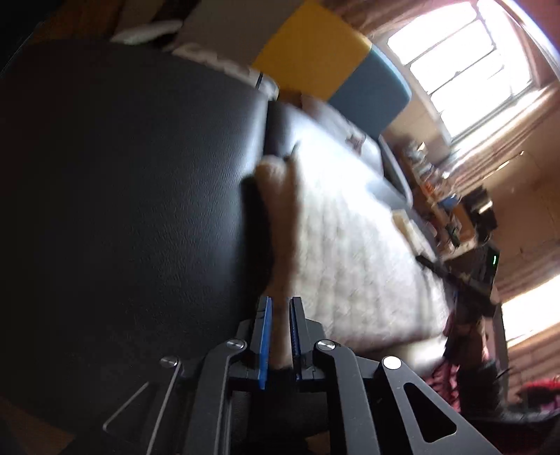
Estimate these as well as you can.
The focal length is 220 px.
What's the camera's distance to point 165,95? Approximately 8.4 in.
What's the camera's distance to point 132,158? Approximately 6.2 in.
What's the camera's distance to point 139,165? Approximately 6.2 in.
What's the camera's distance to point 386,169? Approximately 35.6 in.
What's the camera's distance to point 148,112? Approximately 7.3 in.
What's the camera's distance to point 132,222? Approximately 5.5 in.
